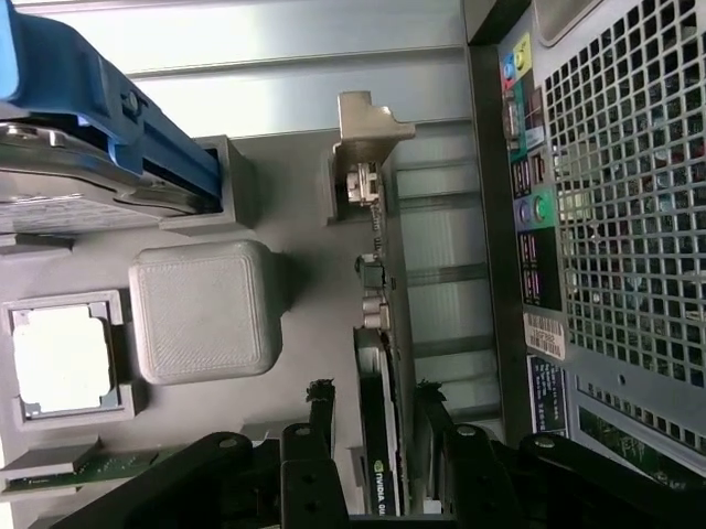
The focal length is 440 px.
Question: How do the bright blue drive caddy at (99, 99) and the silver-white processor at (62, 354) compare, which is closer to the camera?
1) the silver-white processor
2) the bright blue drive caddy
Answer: 2

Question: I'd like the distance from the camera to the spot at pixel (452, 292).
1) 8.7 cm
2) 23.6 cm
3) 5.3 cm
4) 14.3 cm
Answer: 2

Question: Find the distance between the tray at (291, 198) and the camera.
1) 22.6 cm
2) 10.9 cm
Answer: 1

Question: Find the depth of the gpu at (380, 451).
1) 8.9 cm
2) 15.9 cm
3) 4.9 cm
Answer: 2

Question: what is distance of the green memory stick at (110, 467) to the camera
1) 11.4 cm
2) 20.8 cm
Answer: 2

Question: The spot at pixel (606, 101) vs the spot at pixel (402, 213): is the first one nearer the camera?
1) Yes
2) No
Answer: 1

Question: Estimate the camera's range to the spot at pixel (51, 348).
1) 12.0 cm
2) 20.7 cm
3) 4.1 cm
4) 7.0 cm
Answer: 2

